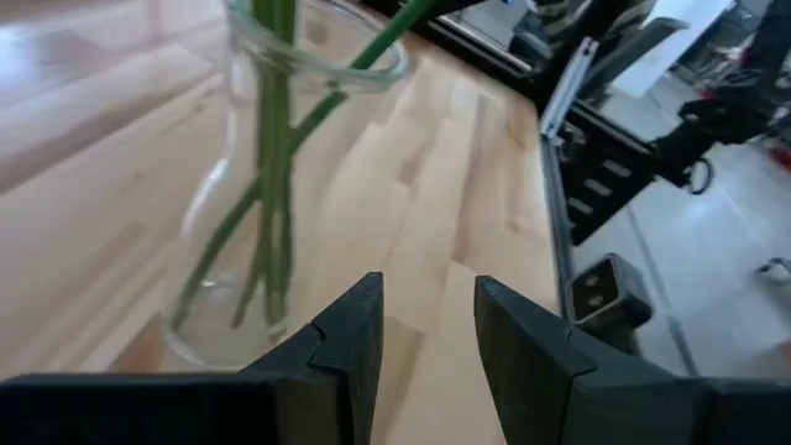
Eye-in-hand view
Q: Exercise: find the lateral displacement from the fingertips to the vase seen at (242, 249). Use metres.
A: It's 0.064 metres to the left.
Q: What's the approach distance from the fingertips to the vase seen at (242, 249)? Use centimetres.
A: That'd be 3.0 centimetres.
